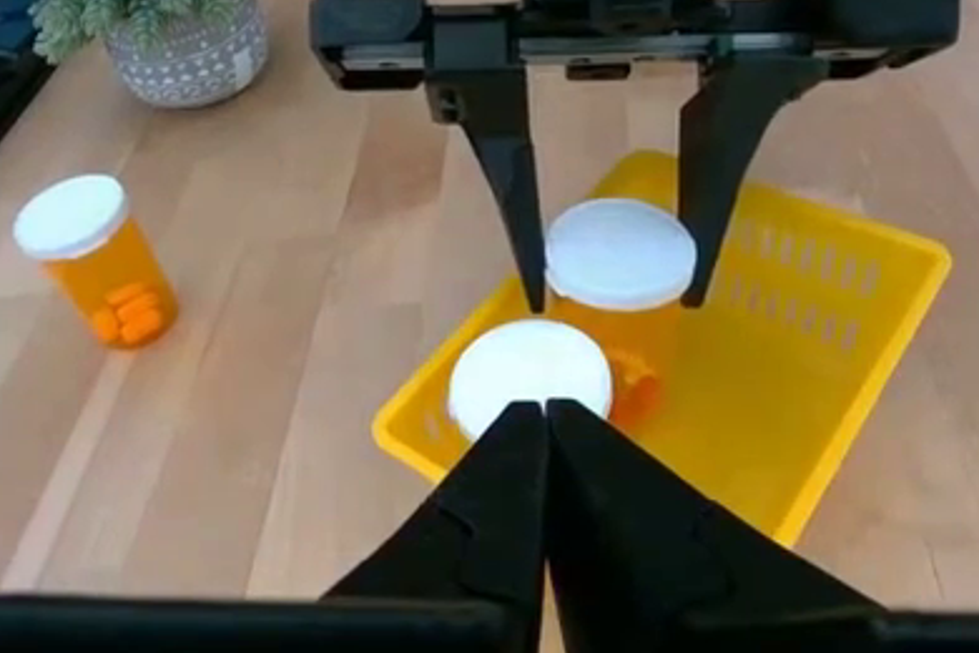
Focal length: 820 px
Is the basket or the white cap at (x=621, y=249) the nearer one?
The nearer one is the white cap.

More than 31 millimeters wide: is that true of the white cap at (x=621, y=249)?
yep

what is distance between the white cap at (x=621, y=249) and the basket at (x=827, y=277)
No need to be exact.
Just about 87 millimeters.

